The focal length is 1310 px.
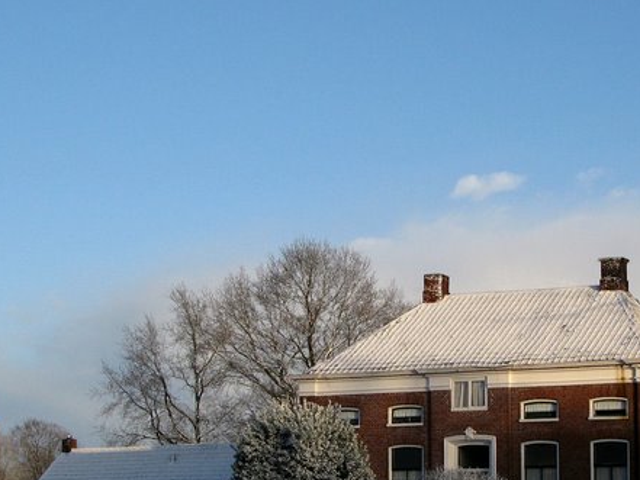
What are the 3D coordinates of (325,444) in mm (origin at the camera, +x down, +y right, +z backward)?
(4554, 125, -28929)

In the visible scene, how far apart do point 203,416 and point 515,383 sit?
84.1 ft

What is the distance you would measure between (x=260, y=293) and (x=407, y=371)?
18.0 meters

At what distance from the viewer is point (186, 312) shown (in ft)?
213

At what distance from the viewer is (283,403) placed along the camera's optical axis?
98.8 feet

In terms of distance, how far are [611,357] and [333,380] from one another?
994 centimetres

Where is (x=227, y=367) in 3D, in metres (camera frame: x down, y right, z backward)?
(6.11, -4.42, -62.52)

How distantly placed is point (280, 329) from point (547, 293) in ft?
56.7

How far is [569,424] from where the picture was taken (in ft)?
135

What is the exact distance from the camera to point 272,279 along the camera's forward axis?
6031 cm

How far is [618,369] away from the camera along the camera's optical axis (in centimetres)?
4052

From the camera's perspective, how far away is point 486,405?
139ft

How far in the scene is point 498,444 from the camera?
41.9 meters

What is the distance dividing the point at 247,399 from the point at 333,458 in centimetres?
3311

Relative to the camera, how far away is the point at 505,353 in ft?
141

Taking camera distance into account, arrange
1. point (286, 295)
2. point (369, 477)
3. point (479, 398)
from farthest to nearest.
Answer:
point (286, 295) → point (479, 398) → point (369, 477)

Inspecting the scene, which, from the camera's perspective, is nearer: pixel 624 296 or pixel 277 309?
pixel 624 296

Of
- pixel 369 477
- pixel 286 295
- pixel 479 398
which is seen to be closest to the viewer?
pixel 369 477

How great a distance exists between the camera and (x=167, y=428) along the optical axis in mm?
65363

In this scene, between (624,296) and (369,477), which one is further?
(624,296)

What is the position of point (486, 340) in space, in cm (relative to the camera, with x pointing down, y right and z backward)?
(341, 569, -4429)

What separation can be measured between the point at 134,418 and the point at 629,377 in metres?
32.5
